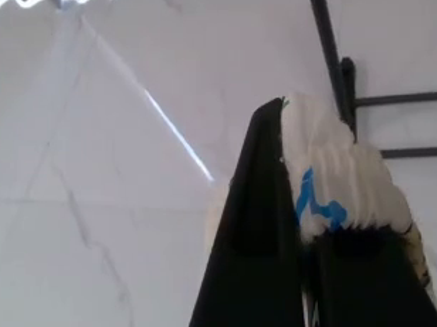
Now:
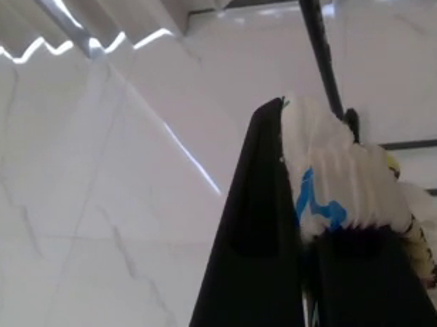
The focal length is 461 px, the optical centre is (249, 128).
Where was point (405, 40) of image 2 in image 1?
out of view
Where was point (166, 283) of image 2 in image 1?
[123, 252]
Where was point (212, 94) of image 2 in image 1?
[191, 45]
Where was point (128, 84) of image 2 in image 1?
[100, 36]
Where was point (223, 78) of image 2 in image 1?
[205, 29]
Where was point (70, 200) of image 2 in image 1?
[24, 159]
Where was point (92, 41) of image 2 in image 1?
out of view
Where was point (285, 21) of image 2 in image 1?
out of view
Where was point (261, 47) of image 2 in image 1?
out of view
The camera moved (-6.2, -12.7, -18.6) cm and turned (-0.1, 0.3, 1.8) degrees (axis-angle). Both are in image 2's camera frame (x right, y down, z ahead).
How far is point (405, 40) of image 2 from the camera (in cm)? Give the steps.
In image 1: out of view, so can't triangulate
Depth by eye: about 143.7 cm
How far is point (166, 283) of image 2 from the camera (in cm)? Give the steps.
In image 1: (123, 252)
Lens distortion: small
With the camera's turn undone = (123, 252) rotated by (0.1, -0.3, -1.8) degrees = (124, 255)
Shift in x = 124 - 166 = -42 px
Pixels from centre = 124 - 249 = -125 px
Depth = (focal length * move right - pixels from centre * move ahead) / shift = (461 * (-6.2) - (-125) * (-18.6)) / (-42) = (-2858.2 - 2325) / (-42) = -5183.2 / (-42) = 123.4 cm
